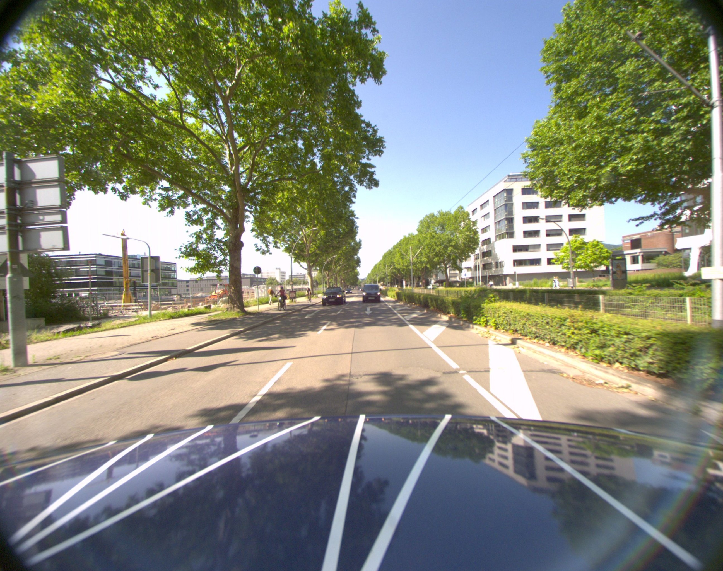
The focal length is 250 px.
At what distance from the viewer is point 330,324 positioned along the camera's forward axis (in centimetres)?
1153

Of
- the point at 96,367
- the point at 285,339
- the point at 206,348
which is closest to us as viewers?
the point at 96,367

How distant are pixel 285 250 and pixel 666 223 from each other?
4245cm

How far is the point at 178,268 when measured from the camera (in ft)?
44.9

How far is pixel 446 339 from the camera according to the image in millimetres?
8001

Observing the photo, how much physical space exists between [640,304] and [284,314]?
1738cm

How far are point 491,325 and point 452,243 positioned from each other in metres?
53.1

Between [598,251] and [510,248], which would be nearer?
[598,251]

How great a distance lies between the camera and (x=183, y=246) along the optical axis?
12127mm

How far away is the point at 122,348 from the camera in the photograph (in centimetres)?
758

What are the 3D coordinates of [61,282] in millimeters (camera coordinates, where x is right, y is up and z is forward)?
(-21998, 431, 18507)

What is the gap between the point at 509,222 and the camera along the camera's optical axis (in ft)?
193

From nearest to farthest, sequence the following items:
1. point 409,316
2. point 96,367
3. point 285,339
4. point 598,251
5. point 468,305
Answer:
point 96,367
point 285,339
point 468,305
point 409,316
point 598,251

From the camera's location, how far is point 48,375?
546cm

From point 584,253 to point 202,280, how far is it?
150ft

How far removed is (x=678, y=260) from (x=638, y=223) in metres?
55.4

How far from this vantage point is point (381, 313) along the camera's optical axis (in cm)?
1606

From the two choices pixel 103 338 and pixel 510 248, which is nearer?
pixel 103 338

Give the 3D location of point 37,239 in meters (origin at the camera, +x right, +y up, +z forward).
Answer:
(-7.08, 1.07, 5.53)

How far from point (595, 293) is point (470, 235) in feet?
160

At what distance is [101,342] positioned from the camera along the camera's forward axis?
342 inches

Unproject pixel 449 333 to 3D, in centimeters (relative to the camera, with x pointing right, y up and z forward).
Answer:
(304, -160, 895)
